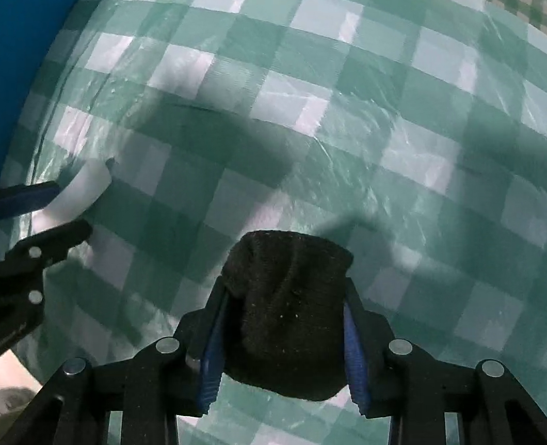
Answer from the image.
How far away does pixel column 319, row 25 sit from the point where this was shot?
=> 14.8 cm
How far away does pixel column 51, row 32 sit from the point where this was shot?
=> 18.2 cm
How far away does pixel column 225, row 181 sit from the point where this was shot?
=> 15.8 cm
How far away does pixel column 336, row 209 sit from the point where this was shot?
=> 14.7 cm
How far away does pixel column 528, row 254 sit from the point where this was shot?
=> 12.6 cm
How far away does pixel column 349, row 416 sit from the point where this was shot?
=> 14.5 cm
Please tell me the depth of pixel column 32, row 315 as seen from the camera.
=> 10.6 cm
